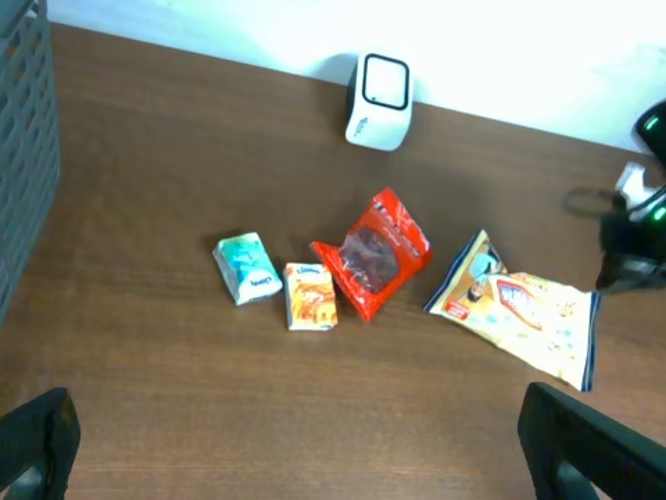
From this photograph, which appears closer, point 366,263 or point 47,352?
point 47,352

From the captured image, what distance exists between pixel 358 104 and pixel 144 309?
1.318ft

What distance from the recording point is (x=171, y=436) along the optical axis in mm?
410

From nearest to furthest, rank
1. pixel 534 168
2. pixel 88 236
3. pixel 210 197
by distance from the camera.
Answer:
pixel 88 236, pixel 210 197, pixel 534 168

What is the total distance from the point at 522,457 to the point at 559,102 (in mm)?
610

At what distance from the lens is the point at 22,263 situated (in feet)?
1.39

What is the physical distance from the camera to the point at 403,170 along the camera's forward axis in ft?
2.28

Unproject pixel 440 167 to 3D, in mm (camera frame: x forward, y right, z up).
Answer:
(726, 169, 131)

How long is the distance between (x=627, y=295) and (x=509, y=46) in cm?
42.4

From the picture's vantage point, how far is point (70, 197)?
19.54 inches

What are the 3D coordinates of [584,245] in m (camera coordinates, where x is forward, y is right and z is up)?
(0.740, 0.399, 0.008)

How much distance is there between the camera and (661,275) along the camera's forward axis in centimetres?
48.6

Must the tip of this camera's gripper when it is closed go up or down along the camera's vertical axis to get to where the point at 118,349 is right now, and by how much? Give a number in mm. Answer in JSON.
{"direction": "down", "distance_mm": 65}

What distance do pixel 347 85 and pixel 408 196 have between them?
0.23m

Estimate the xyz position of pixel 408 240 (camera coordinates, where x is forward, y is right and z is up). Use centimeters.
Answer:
(58.8, 9.6, 1.2)

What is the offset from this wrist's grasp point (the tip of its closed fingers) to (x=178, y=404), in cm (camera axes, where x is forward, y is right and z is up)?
(33.1, -14.3, -11.6)

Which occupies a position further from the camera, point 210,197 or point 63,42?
point 63,42

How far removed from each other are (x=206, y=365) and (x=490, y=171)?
1.817 ft

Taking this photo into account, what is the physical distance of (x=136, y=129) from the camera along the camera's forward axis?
0.58 metres

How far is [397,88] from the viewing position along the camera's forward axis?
67.2 cm

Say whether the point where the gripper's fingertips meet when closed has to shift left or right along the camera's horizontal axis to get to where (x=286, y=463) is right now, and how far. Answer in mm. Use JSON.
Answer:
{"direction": "left", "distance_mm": 38}

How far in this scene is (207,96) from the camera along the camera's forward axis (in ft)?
2.12

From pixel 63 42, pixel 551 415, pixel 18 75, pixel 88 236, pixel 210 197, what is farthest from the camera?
pixel 63 42

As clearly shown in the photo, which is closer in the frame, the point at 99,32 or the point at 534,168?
the point at 99,32

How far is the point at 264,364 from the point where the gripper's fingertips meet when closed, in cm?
39.5

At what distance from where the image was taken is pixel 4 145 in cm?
29.9

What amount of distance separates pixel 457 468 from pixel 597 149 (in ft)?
2.30
